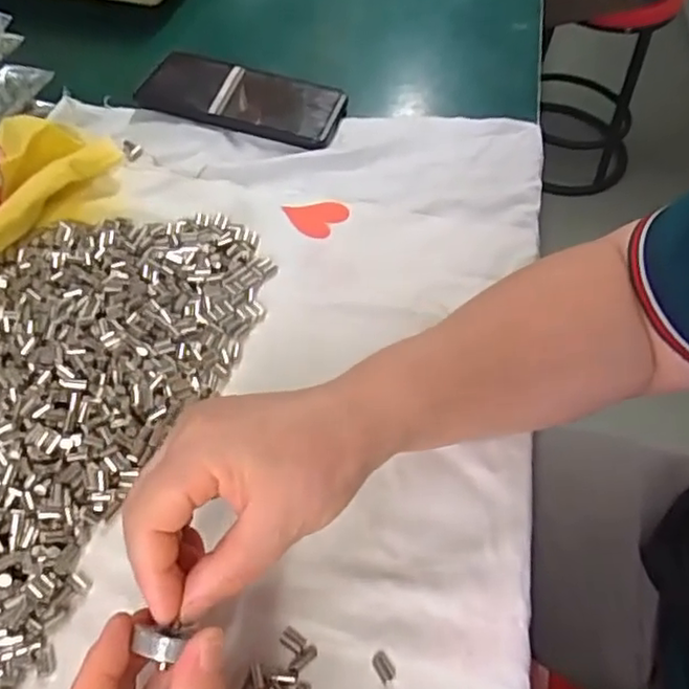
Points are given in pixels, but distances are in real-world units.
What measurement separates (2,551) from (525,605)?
0.245 metres

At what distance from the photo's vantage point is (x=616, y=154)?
1608 mm

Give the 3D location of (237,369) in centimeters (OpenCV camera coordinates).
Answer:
(-6.3, 1.4, 39.4)

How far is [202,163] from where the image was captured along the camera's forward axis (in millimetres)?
497

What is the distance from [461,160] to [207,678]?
1.322ft

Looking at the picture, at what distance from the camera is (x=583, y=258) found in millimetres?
374

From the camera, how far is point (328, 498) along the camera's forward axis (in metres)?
0.267

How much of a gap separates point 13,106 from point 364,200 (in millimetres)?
264

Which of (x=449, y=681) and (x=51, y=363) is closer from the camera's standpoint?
(x=449, y=681)

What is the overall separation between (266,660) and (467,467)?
136 millimetres

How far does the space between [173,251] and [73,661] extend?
245 mm

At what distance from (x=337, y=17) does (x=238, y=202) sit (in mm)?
354

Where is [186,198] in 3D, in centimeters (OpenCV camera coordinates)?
(-11.3, -10.6, 47.5)

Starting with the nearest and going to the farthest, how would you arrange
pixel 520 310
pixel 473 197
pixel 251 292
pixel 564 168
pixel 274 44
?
pixel 520 310, pixel 251 292, pixel 473 197, pixel 274 44, pixel 564 168

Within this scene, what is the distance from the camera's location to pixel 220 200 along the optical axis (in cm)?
47.5

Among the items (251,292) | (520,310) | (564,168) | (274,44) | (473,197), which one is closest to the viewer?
(520,310)

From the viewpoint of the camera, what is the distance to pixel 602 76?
175.3 cm

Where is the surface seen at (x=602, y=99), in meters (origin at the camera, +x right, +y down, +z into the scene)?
(0.697, -0.660, 1.735)

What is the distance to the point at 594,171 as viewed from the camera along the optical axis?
1.611 metres

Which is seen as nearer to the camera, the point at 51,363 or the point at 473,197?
the point at 51,363

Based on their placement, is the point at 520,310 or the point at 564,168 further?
the point at 564,168

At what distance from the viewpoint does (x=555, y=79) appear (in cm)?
170.6

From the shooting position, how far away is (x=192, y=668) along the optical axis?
0.776ft
